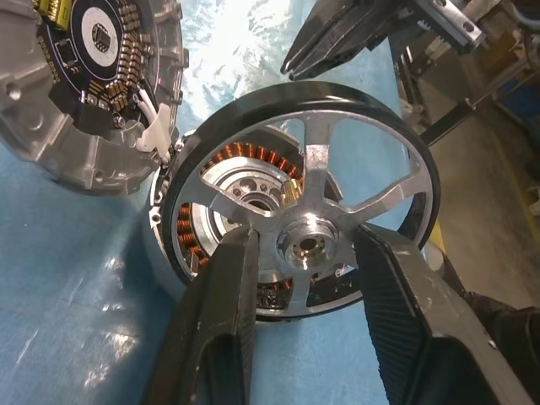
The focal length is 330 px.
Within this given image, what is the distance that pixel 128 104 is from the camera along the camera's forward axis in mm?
114

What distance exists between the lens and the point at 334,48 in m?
0.163

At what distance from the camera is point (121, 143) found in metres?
0.106

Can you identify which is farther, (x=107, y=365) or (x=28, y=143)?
(x=107, y=365)

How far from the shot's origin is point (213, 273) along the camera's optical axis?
0.069 meters

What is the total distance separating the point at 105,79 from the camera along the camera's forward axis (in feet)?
0.341

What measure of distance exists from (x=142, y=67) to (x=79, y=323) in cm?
10.1

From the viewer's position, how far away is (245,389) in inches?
2.53

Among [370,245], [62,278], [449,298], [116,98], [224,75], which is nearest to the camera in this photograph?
[449,298]

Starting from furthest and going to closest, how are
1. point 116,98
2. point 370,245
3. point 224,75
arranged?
point 224,75
point 116,98
point 370,245

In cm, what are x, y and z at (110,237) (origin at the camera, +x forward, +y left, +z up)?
(14.5, 7.2, -1.4)

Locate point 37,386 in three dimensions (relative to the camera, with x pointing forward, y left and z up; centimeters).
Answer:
(11.2, 8.2, -6.3)

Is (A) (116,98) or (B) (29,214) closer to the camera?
(A) (116,98)

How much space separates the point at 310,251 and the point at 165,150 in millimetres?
70

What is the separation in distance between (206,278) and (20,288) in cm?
9.8

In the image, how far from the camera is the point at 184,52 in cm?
13.9

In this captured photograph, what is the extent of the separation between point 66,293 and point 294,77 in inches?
5.55

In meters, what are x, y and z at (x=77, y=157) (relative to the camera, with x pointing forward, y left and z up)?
(0.087, 0.053, 0.013)

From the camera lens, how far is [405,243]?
0.076 m

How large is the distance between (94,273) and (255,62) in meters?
0.203

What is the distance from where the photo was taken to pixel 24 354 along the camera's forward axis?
114mm

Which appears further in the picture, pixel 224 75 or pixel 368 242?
pixel 224 75
